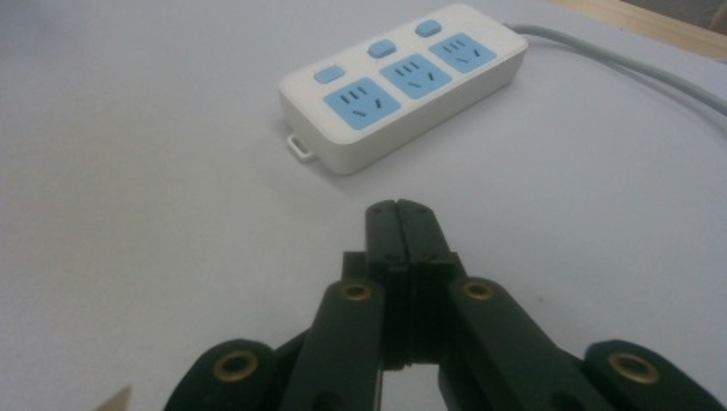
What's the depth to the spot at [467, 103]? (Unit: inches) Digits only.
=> 9.9
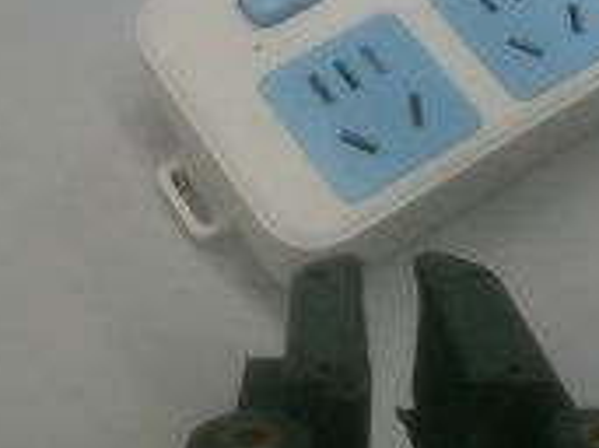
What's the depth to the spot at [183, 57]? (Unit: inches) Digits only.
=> 6.3
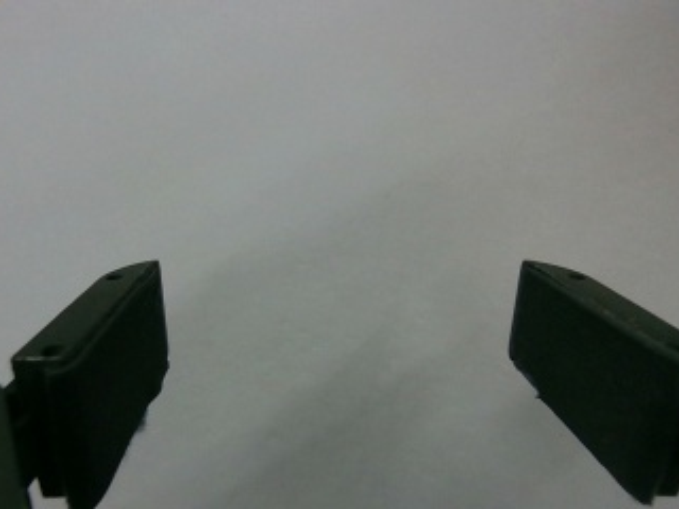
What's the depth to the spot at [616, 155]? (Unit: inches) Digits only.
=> 6.7
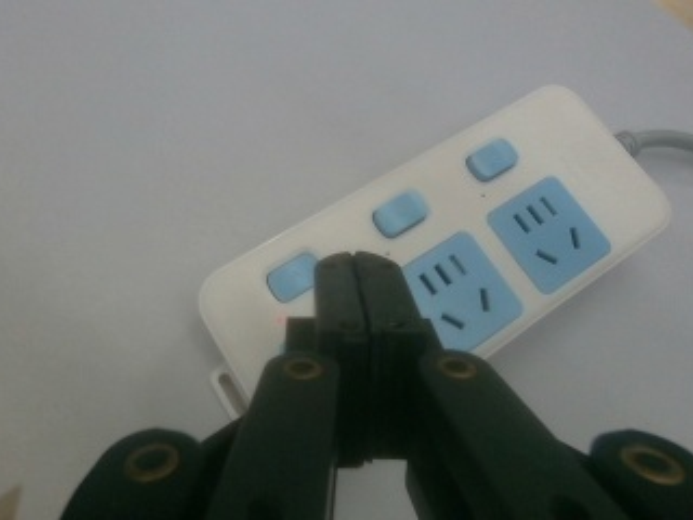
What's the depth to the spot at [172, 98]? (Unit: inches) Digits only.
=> 7.8
